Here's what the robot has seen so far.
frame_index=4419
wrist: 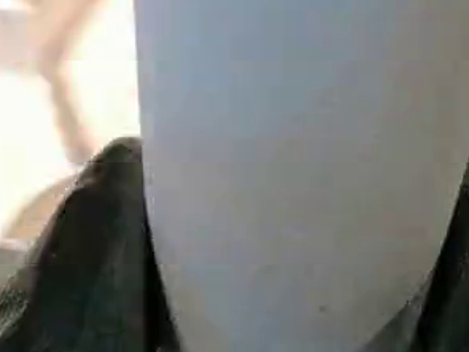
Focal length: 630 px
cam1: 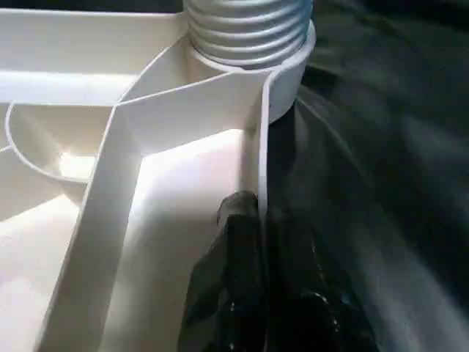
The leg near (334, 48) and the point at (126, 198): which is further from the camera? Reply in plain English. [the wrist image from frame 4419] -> For the leg near (334, 48) versus the point at (126, 198), the deeper object is the point at (126, 198).
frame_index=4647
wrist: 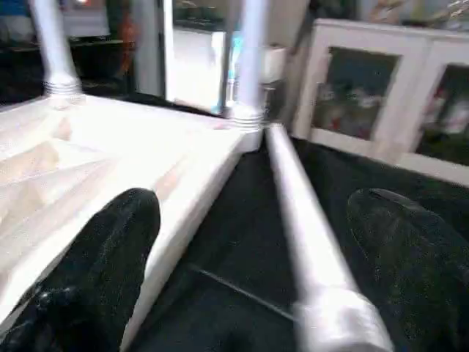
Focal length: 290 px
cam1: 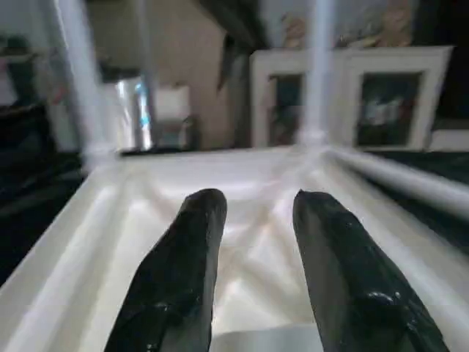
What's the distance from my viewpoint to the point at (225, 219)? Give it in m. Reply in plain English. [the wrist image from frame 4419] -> In camera coordinates, the point at (225, 219) has a depth of 0.062 metres.
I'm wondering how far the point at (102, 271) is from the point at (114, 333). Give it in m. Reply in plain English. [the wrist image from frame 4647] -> The direct distance between the point at (114, 333) and the point at (102, 271) works out to 0.019 metres.
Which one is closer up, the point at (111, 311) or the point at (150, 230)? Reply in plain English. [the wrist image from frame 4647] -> Out of the point at (111, 311) and the point at (150, 230), closest to the camera is the point at (111, 311).
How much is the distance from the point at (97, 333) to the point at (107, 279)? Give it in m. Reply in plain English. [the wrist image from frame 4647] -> A straight line from the point at (97, 333) to the point at (107, 279) would be 0.011 metres long.
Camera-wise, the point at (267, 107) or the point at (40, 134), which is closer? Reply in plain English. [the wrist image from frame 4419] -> Checking the point at (267, 107) against the point at (40, 134), the one with less depth is the point at (267, 107).
